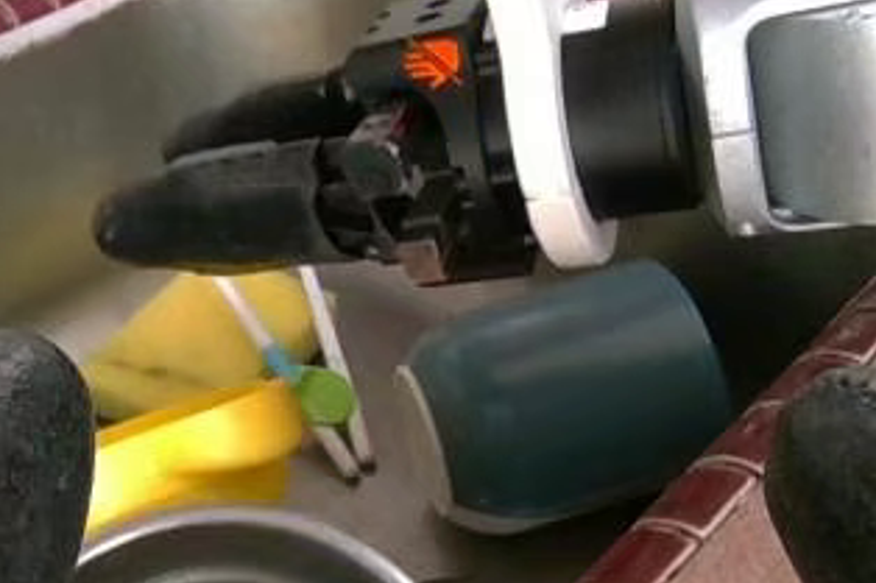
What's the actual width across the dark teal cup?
95 mm
